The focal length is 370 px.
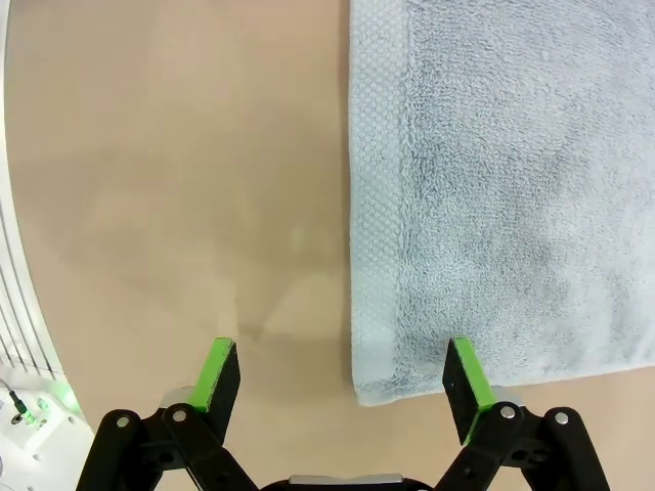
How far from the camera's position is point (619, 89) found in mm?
110

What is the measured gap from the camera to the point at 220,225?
13.8 centimetres

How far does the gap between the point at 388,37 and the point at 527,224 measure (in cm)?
8.9

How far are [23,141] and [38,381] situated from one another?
393 millimetres

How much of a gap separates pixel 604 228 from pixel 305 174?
0.13 meters

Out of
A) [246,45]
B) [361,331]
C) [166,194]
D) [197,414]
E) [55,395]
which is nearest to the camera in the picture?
[197,414]

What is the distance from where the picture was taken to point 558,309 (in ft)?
0.49

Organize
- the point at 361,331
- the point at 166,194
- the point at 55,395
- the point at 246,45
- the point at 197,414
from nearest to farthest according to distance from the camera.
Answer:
the point at 197,414 → the point at 246,45 → the point at 166,194 → the point at 361,331 → the point at 55,395

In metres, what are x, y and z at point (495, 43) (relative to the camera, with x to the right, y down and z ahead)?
(0.060, -0.076, 0.109)

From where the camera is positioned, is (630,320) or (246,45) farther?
(630,320)

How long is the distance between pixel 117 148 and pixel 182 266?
0.183ft

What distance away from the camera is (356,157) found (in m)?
0.13

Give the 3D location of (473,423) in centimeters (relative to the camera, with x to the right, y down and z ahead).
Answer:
(4.2, 5.0, 9.5)

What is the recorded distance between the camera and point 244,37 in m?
0.11

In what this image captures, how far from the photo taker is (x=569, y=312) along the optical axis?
149mm

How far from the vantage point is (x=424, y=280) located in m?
0.14

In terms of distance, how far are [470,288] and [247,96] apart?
114 millimetres

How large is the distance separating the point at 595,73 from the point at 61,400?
0.57 meters

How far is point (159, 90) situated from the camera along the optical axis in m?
0.12

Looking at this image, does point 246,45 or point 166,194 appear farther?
point 166,194

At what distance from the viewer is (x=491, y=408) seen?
9.1 cm

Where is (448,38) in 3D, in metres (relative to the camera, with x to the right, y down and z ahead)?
(0.041, -0.075, 0.110)
